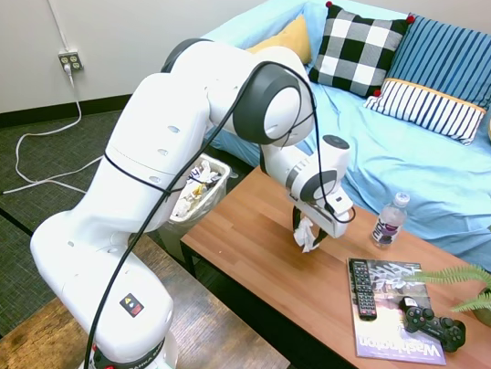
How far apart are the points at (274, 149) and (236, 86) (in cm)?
39.5
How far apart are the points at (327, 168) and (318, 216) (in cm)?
19.3
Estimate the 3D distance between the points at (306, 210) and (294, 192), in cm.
18.8
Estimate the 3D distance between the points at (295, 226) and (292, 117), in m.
0.667
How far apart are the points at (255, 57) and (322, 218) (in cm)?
58.1
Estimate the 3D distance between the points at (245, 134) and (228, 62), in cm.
9.5
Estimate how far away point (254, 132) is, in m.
0.437
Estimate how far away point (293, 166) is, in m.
0.809
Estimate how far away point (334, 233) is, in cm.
92.0
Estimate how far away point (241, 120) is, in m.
0.436
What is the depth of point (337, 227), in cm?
90.0
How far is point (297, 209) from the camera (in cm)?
102.9
